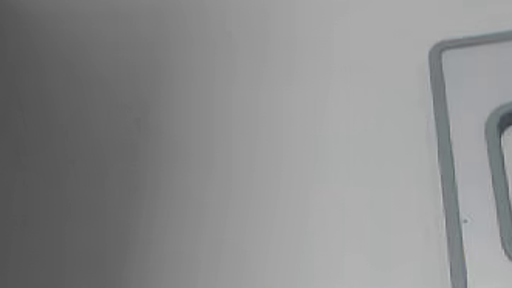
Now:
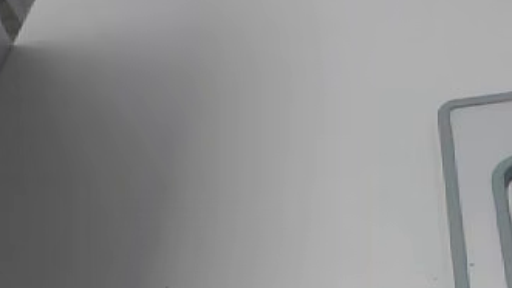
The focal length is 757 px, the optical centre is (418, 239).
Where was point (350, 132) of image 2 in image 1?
[336, 75]
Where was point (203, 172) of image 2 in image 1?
[182, 119]
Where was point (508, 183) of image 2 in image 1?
[502, 132]
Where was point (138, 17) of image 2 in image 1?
out of view
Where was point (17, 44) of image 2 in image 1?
out of view
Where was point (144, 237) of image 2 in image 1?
[124, 190]
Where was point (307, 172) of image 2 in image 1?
[292, 120]
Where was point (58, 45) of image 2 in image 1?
out of view
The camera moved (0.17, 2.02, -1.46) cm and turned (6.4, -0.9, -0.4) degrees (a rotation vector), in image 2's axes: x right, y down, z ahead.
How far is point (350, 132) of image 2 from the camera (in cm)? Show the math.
Match in image 1: (336, 75)
Lens distortion: small
Corrected for the turn = (336, 75) rotated by (-6.4, 0.9, 0.4) degrees = (350, 161)
Disparity in y = 161 - 132 = 29 px
Pixels from centre = 161 - 239 = -78 px
Depth = (focal length * move down - pixels from centre * move ahead) / disparity = (757 * 2.02 - (-78) * (-1.46)) / 29 = (1529.14 - 113.88) / 29 = 1415.26 / 29 = 48.8 cm
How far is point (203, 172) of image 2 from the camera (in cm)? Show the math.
Match in image 1: (182, 119)
Lens distortion: small
Corrected for the turn = (182, 119) rotated by (-6.4, 0.9, 0.4) degrees = (198, 203)
Disparity in y = 203 - 172 = 31 px
Pixels from centre = 203 - 239 = -36 px
Depth = (focal length * move down - pixels from centre * move ahead) / disparity = (757 * 2.02 - (-36) * (-1.46)) / 31 = (1529.14 - 52.56) / 31 = 1476.58 / 31 = 47.6 cm
